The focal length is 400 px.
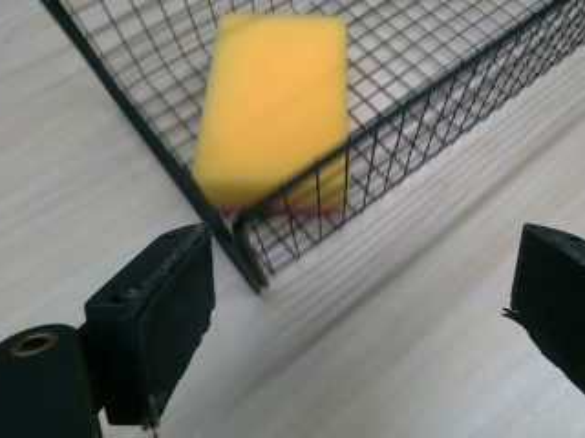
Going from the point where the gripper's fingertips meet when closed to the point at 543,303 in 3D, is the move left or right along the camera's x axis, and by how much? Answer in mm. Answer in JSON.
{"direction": "right", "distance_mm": 35}

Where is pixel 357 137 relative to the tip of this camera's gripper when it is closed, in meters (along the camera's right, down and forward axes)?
(0.000, -0.033, 0.011)

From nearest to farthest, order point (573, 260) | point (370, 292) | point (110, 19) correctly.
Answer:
point (573, 260)
point (370, 292)
point (110, 19)

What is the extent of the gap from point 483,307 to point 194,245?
0.475 feet

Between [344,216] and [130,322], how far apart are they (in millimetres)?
143

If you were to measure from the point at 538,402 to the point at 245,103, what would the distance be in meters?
0.186

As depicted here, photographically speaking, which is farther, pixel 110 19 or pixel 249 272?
pixel 110 19

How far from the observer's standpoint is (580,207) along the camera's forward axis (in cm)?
19.0

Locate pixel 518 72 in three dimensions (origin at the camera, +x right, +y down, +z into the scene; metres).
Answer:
(0.135, -0.088, 0.224)

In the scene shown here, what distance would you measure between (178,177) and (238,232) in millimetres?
103

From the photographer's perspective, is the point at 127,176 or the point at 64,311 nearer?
the point at 64,311

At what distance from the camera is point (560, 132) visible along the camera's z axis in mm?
208

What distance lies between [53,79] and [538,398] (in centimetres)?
31.1

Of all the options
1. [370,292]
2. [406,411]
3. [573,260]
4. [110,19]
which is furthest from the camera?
[110,19]

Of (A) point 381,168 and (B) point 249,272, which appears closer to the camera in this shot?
(B) point 249,272

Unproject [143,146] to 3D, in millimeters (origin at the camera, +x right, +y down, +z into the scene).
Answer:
(-82, -40, 227)

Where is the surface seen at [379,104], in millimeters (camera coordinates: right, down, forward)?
(50, -66, 225)

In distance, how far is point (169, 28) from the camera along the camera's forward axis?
26.1 cm

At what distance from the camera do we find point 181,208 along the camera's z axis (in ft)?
0.690

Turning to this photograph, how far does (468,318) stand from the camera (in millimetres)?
175

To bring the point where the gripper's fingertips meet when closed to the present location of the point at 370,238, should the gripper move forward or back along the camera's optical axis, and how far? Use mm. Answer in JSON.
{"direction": "forward", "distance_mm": 82}

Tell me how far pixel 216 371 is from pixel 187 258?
0.111 metres

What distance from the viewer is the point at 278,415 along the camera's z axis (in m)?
0.168

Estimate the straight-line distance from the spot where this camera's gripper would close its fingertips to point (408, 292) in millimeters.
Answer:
83

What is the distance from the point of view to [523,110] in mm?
215

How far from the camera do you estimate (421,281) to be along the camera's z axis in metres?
0.183

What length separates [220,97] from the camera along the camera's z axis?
7.58 inches
